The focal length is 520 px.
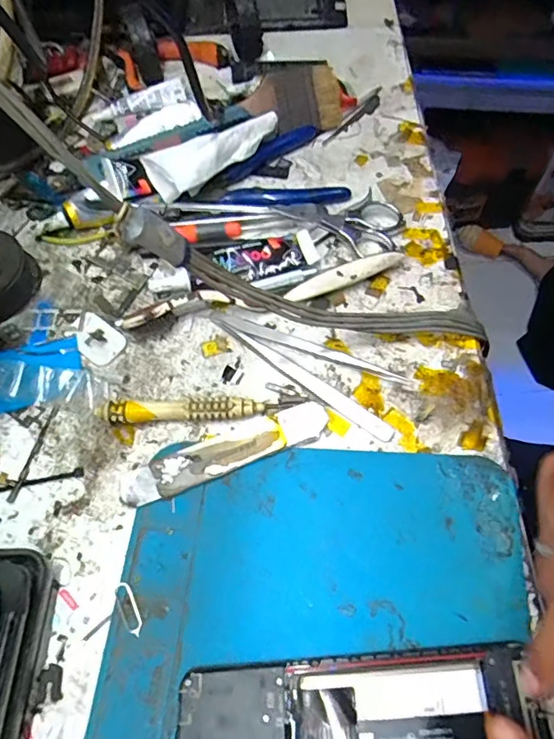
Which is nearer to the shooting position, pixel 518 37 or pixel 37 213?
pixel 37 213

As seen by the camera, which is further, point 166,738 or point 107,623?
point 107,623

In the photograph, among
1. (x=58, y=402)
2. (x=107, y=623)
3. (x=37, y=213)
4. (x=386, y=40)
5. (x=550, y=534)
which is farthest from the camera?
(x=386, y=40)

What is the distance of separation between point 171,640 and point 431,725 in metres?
0.123

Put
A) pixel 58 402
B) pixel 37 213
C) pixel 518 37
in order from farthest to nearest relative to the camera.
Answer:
pixel 518 37, pixel 37 213, pixel 58 402

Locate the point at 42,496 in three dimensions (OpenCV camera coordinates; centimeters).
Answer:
(-12.5, 6.9, 29.4)

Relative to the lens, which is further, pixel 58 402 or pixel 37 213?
pixel 37 213

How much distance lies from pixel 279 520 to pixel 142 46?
384mm

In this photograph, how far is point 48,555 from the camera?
278 millimetres

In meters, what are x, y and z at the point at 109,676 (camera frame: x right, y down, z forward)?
(-0.076, 0.142, 0.249)

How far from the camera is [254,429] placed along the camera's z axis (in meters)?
0.296

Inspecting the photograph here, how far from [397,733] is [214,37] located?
1.771 feet

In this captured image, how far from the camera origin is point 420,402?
296 millimetres

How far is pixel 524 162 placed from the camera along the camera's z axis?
1.198 meters

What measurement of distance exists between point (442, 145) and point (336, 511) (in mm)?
1168

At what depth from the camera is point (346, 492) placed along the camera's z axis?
0.905ft

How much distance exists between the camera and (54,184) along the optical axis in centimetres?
40.9

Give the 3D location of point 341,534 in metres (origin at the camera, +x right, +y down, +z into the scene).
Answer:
(0.034, 0.085, 0.267)

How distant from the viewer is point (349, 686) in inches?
9.03

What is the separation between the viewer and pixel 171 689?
0.794ft

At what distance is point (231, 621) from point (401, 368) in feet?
0.544

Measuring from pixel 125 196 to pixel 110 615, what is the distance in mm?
267

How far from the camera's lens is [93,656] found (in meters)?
0.255
